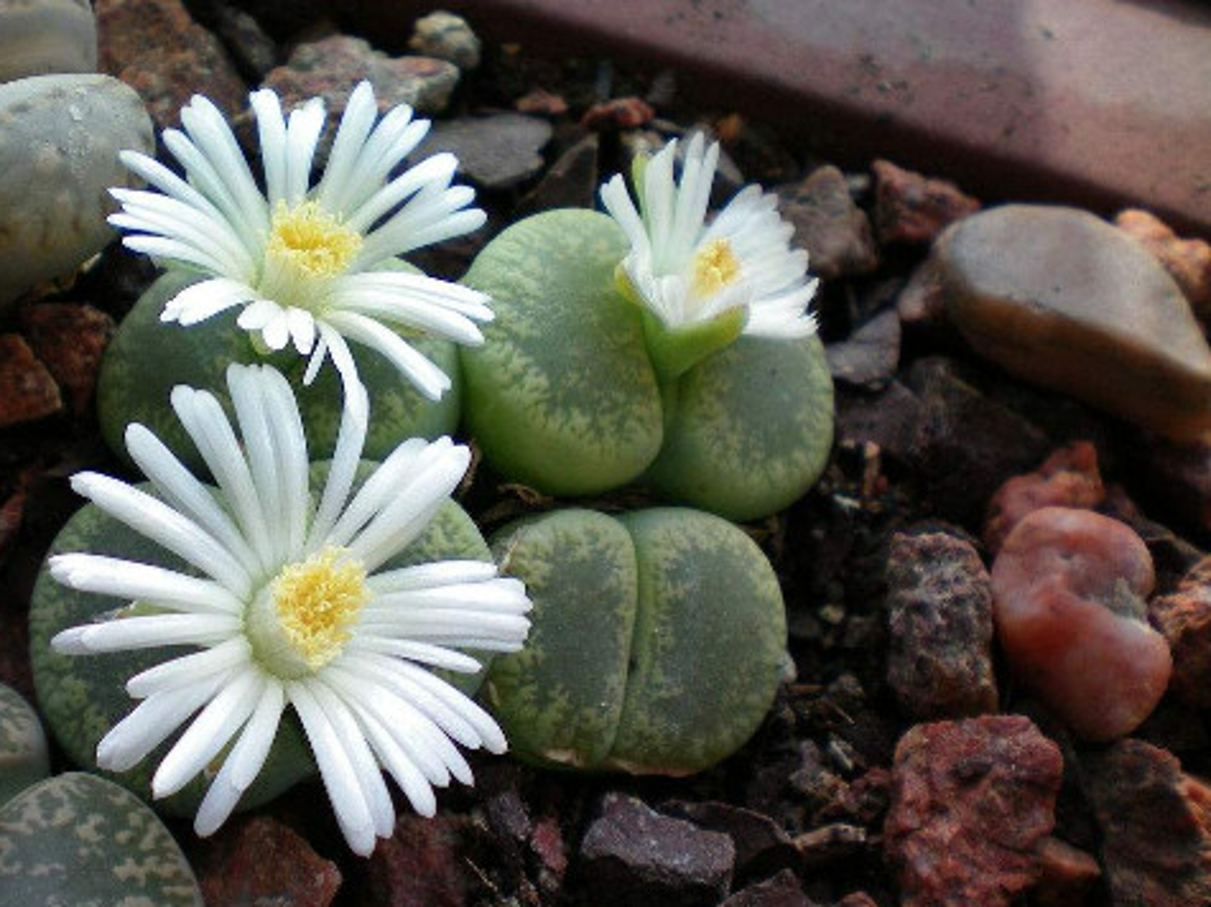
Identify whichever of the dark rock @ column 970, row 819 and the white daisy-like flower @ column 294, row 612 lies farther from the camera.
dark rock
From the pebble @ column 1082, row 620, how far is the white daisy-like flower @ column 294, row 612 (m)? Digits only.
0.063
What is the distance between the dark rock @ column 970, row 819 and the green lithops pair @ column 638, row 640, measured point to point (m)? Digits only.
0.027
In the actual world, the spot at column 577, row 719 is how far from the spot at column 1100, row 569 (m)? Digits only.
0.044
